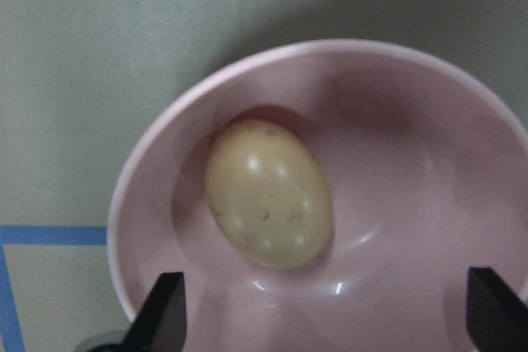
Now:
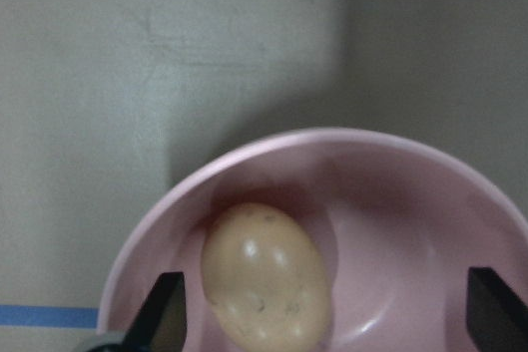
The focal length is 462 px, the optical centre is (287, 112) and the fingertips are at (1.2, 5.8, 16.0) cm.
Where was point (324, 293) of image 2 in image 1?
[325, 204]
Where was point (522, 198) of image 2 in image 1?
[521, 112]
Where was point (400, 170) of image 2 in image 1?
[402, 85]
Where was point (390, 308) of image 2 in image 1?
[389, 221]
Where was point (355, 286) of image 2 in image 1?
[355, 200]
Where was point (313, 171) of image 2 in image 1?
[314, 87]
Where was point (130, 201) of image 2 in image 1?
[130, 123]
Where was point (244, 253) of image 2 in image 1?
[247, 167]
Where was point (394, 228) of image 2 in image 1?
[395, 146]
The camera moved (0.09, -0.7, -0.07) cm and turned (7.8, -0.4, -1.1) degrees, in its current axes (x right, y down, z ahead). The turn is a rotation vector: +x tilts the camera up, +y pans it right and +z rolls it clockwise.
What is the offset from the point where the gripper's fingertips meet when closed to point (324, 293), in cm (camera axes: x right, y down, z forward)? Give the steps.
In image 1: (325, 204)
Lens distortion: small
With the camera's turn undone = (325, 204) rotated by (-7.8, 0.4, 1.1) degrees = (327, 273)
Disparity in y = 273 - 293 = -20 px
Pixels from centre = 273 - 112 = 161 px
Depth = (focal length × move down - pixels from centre × move ahead) / disparity = (462 × (-0.7) - 161 × (-0.07)) / (-20) = (-323.4 - (-11.27)) / (-20) = -312.13 / (-20) = 15.6 cm
Right of the camera = (x - centre x) × depth / focal length = (324 - 287) × 15.6 / 462 = 1.2 cm
Down from the camera = (y - centre y) × depth / focal length = (293 - 112) × 15.6 / 462 = 6.1 cm
Offset = (right, down, depth) - fingertips = (1.2, 6.1, 15.6) - (1.2, 5.8, 16.0) = (0.0, 0.3, -0.4) cm
Between the fingers? yes
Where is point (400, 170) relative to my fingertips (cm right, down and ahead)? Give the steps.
In image 1: (402, 85)
Lens distortion: small
With the camera's turn undone = (402, 85) rotated by (-7.8, 0.4, 1.1) degrees = (406, 150)
Disparity in y = 150 - 170 = -20 px
Pixels from centre = 150 - 112 = 38 px
Depth = (focal length × move down - pixels from centre × move ahead) / disparity = (462 × (-0.7) - 38 × (-0.07)) / (-20) = (-323.4 - (-2.66)) / (-20) = -320.74 / (-20) = 16.0 cm
Right of the camera = (x - centre x) × depth / focal length = (400 - 287) × 16.0 / 462 = 3.9 cm
Down from the camera = (y - centre y) × depth / focal length = (170 - 112) × 16.0 / 462 = 2.0 cm
Offset = (right, down, depth) - fingertips = (3.9, 2.0, 16.0) - (1.2, 5.8, 16.0) = (2.7, -3.8, 0.0) cm
Between the fingers? no
